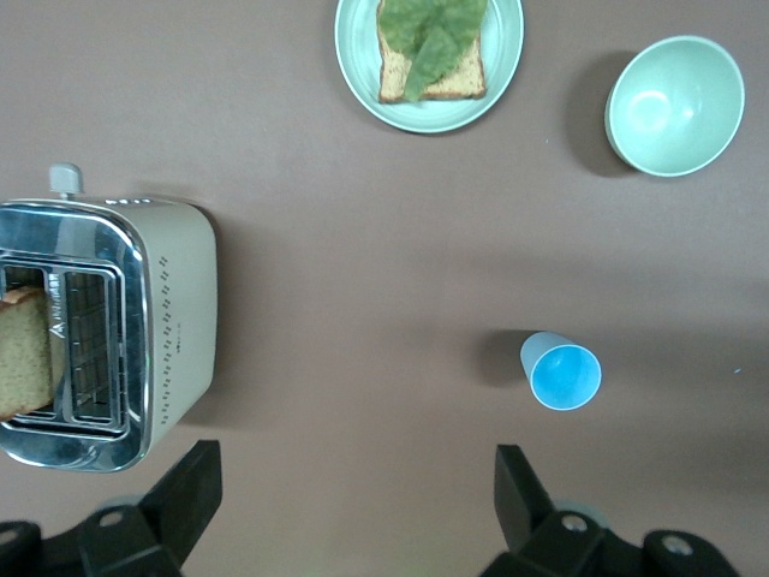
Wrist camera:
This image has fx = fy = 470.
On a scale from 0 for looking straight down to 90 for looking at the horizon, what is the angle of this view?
approximately 12 degrees
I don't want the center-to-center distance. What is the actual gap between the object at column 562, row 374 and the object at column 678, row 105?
approximately 7.8 inches
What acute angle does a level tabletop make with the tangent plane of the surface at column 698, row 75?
approximately 48 degrees
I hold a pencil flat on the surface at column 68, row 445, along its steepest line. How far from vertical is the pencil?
approximately 88 degrees
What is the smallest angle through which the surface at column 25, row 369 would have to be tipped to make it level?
approximately 77 degrees
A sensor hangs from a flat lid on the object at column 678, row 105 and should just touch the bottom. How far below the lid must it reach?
approximately 1.6 inches
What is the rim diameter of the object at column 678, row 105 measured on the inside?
approximately 4.9 inches
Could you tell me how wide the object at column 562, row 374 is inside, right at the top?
approximately 2.6 inches
